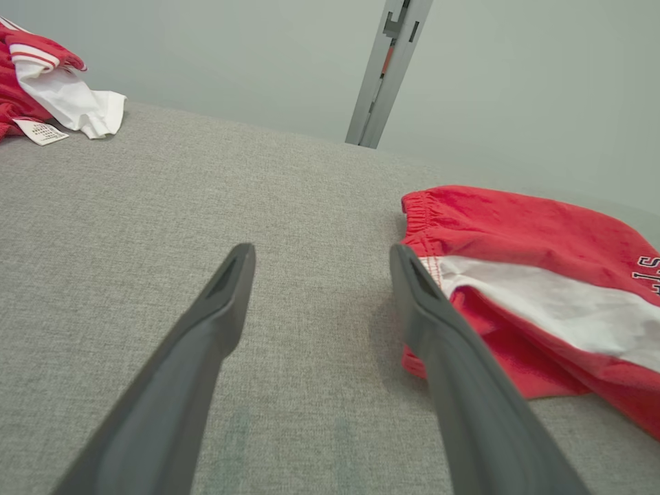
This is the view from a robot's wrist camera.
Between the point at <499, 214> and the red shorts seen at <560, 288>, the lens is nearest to the red shorts seen at <560, 288>.
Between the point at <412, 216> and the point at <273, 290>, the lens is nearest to the point at <273, 290>.
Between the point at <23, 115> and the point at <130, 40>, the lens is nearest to the point at <23, 115>.
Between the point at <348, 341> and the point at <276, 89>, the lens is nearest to the point at <348, 341>.
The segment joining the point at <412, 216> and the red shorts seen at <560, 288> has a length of 11 centimeters.
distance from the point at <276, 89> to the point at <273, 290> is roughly 55 centimeters
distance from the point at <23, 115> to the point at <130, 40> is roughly 39 centimeters
